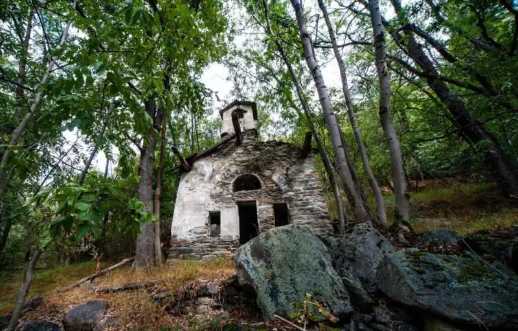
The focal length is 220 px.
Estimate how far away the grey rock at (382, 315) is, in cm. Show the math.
Edges: (373, 313), (391, 319)
True span ≈ 20.6 cm
Span in pixels = √((391 − 373)² + (319 − 313)²) = 19 px
Depth = focal length × true span ÷ span in pixels = 220 × 20.6 ÷ 19 = 238.5 cm
